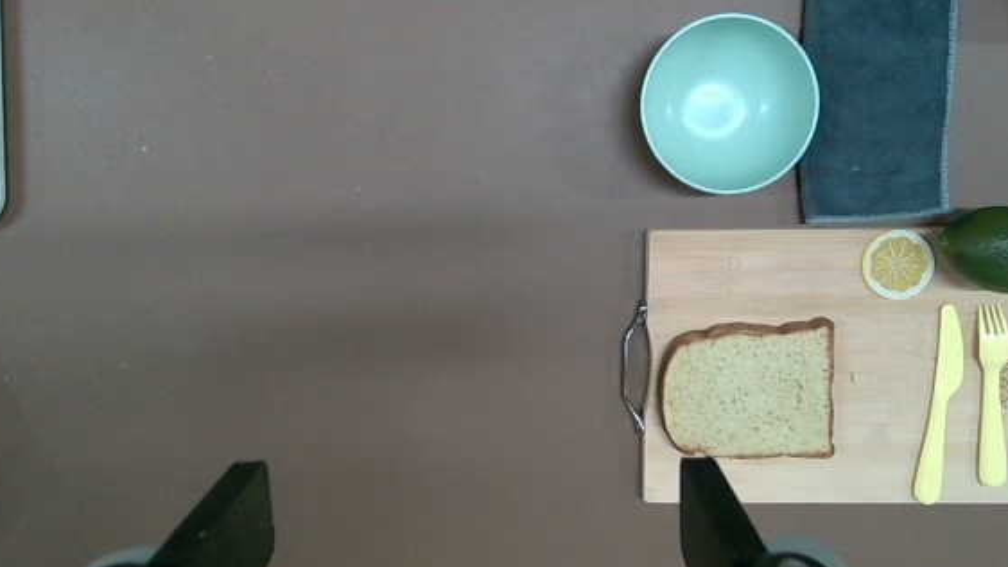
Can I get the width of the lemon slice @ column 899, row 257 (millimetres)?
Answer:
59mm.
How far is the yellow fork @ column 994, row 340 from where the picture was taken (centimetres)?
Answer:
56.6cm.
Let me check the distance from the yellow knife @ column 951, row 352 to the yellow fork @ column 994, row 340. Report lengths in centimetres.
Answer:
3.4cm.
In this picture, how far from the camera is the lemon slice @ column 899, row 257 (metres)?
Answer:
0.563m.
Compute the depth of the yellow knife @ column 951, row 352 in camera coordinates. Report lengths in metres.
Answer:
0.573m.
